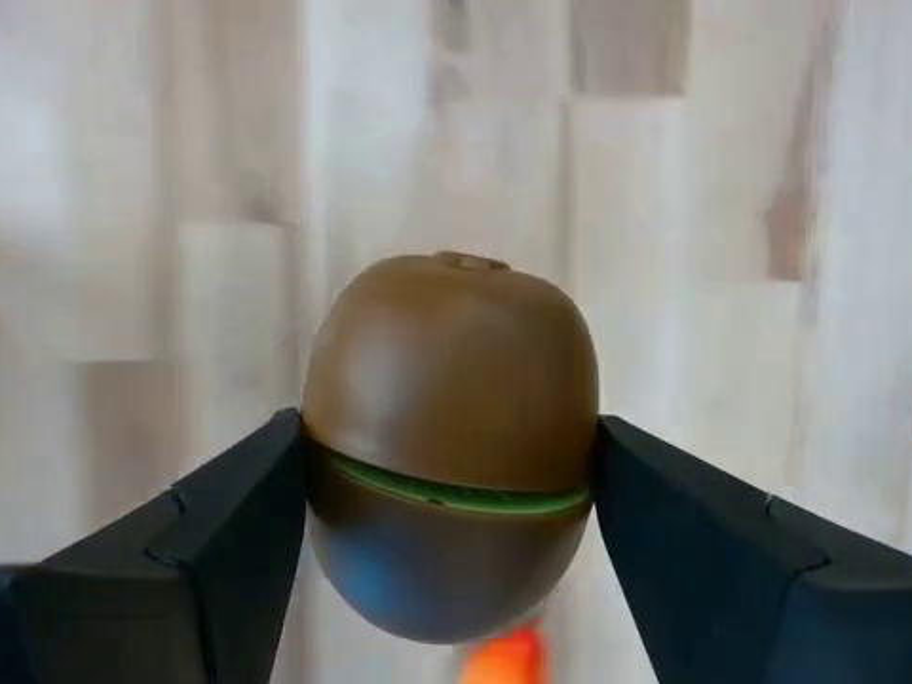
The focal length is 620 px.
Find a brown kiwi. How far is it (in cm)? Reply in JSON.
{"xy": [451, 398], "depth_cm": 9.3}
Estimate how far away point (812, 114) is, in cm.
20.6
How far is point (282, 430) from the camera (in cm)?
9.6
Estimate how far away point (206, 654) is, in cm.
6.2
